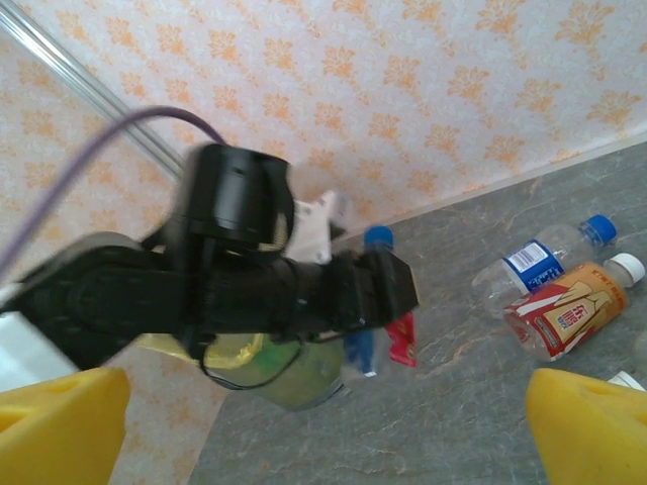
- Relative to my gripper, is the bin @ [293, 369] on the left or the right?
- left
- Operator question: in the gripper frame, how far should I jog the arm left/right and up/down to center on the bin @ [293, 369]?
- left by 4.4 cm, down by 30.0 cm
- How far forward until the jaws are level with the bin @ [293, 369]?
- 31.5 cm
